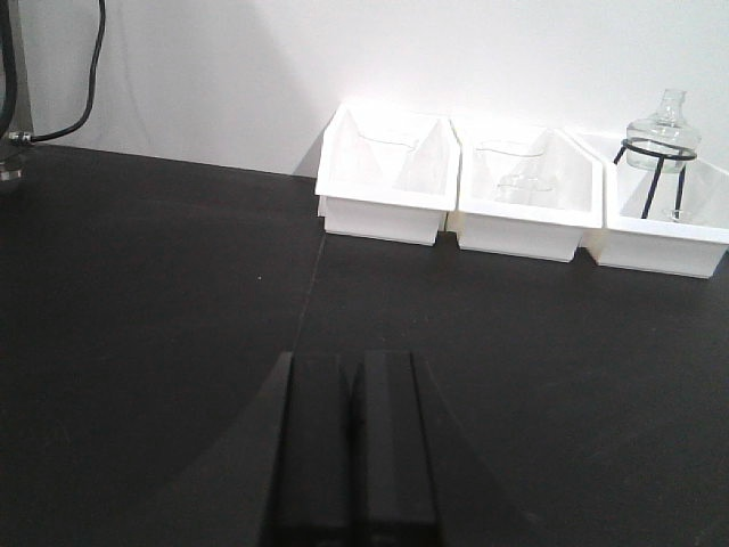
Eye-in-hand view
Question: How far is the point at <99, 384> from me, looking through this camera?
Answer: The depth is 38.3 cm.

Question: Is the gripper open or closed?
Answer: The gripper looks closed, with its two fingers together.

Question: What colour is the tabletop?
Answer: Black

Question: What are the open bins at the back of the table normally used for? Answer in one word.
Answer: Storage

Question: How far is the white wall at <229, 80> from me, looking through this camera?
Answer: Depth: 80.3 cm.

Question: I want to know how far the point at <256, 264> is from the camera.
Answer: Around 56.9 cm.

